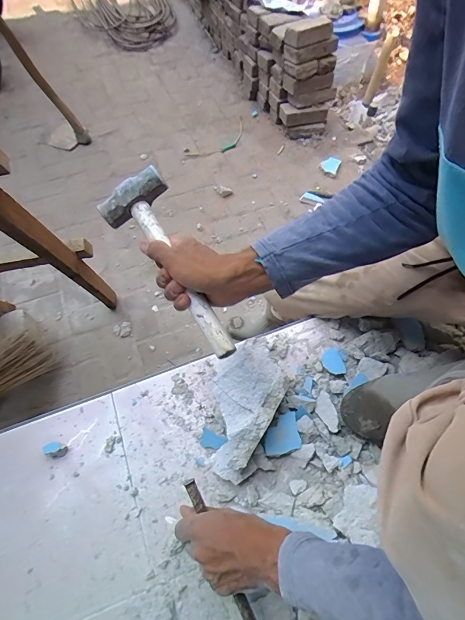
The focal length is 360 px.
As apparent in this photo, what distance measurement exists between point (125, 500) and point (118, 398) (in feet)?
0.553

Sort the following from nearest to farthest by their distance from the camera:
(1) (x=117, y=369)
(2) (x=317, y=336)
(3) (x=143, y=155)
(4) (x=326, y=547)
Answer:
(4) (x=326, y=547)
(2) (x=317, y=336)
(1) (x=117, y=369)
(3) (x=143, y=155)

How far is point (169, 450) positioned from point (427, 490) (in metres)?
0.517

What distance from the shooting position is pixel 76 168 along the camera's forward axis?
1902mm

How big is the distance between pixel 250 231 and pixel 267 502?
3.953ft

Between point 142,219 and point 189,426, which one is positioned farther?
point 189,426

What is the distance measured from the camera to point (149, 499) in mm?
571

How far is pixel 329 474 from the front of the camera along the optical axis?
0.574 metres

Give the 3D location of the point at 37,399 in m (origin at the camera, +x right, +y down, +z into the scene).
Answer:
(-0.699, 0.322, 1.276)

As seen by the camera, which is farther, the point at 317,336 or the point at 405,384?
the point at 317,336

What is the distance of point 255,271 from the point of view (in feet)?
1.327

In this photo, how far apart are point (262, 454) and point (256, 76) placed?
202.5cm

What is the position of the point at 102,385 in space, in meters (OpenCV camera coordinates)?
(-0.463, 0.269, 1.268)

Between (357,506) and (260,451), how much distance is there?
0.516 ft

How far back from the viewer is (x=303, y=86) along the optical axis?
1693mm

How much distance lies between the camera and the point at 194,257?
42.3cm

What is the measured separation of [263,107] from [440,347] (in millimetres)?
1783

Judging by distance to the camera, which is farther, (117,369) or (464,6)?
(117,369)

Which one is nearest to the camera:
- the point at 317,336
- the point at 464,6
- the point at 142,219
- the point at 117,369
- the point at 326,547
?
the point at 464,6

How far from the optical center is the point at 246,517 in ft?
1.445

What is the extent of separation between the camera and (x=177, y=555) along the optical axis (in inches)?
21.01

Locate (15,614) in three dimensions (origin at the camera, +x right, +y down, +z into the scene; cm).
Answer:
(-31.2, 43.9, 51.4)

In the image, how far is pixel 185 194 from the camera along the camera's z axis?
167.7 cm
